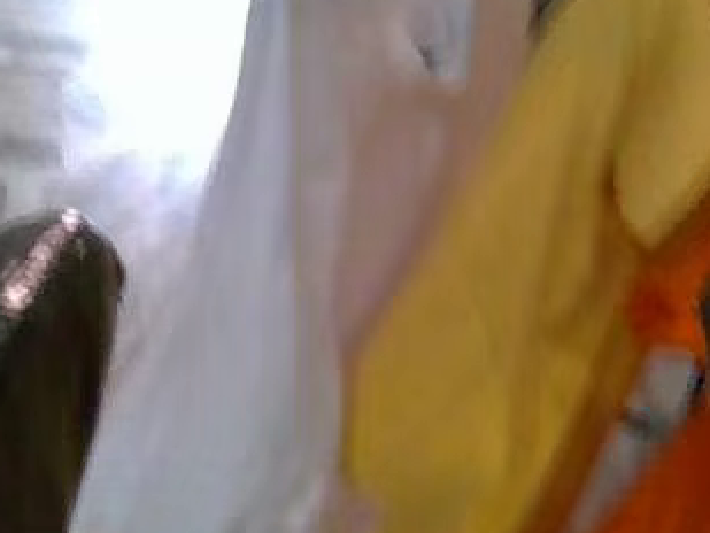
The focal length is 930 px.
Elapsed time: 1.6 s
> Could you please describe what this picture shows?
This blurry close-up shows what look like fabrics in white, pinkish-beige, yellow and orange, with a dark rounded object at the left edge and a bright area behind it.
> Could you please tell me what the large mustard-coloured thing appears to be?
It appears to be a piece of fabric, possibly a garment.
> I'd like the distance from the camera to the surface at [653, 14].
Close to 39.9 centimetres.
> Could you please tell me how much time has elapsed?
1.6 seconds
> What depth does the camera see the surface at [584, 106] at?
Approximately 40.9 centimetres.
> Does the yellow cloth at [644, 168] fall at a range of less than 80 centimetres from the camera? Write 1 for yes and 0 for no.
1
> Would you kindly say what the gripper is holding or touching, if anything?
I can't tell for certain.
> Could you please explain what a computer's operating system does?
It manages the computer's hardware and lets other programs run on it.
